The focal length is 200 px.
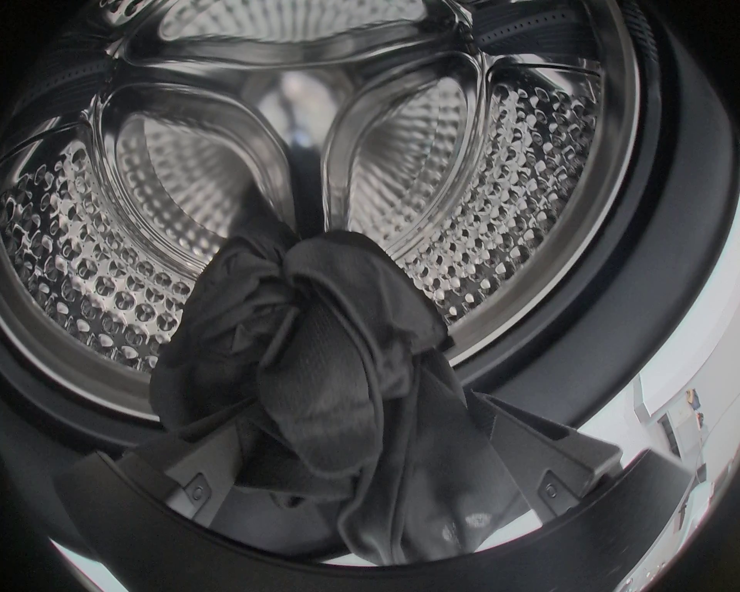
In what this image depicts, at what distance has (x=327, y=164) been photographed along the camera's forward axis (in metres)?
0.18

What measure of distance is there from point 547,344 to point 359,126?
1.158 ft

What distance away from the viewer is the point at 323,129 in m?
0.16

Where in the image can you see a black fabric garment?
(332, 370)

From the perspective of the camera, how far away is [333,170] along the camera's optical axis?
0.624 feet

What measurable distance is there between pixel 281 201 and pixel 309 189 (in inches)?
1.28

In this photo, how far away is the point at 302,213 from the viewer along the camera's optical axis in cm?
21.0

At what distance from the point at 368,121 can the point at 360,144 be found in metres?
0.03

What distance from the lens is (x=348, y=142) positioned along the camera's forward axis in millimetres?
175

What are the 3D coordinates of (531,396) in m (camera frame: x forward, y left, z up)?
(0.221, -0.233, -0.146)

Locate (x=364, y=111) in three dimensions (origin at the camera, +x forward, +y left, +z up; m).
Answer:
(0.155, 0.005, 0.183)

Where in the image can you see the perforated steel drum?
(502, 193)

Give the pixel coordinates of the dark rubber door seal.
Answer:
[656,270]

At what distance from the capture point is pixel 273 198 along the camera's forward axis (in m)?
0.19

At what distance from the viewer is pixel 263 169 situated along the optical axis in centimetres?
16.9

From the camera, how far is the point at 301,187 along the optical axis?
0.630 feet
